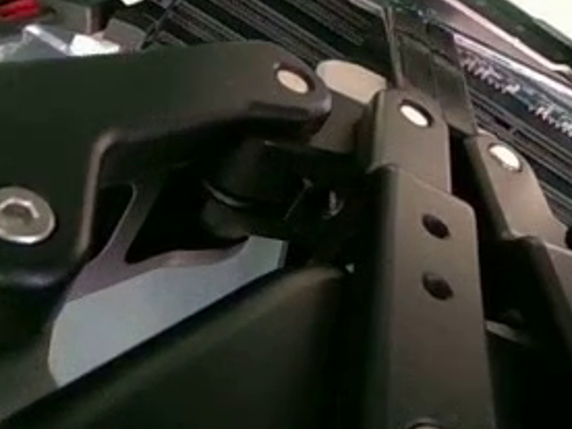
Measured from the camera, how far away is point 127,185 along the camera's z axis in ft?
0.321

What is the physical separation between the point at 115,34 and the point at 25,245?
3.58 inches

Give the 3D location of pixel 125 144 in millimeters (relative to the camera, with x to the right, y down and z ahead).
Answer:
(-17, -8, 90)

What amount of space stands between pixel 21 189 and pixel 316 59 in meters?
0.097

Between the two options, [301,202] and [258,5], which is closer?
[301,202]

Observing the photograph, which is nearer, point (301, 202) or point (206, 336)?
point (206, 336)

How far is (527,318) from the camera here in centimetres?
9.5

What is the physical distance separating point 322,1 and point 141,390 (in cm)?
10.3

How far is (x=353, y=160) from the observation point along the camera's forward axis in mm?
114

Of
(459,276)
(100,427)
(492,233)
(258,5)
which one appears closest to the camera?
(100,427)

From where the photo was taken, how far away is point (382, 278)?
0.270 feet

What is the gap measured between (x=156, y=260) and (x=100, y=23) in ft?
0.211

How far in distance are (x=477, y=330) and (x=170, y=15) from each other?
0.107 meters

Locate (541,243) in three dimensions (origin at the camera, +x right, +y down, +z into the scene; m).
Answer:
(0.032, 0.004, 0.100)

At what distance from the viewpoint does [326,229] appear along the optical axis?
0.109 meters

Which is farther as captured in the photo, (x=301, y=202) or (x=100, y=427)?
(x=301, y=202)

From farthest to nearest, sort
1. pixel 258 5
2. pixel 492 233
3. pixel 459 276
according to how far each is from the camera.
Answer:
pixel 258 5
pixel 492 233
pixel 459 276

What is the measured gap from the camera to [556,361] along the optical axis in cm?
8.6

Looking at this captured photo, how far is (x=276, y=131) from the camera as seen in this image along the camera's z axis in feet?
0.358

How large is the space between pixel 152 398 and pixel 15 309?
14 millimetres

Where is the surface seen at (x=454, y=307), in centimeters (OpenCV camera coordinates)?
(1.7, 0.9, 8.3)

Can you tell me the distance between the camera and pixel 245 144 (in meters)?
0.108

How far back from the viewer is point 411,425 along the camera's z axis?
0.224 feet
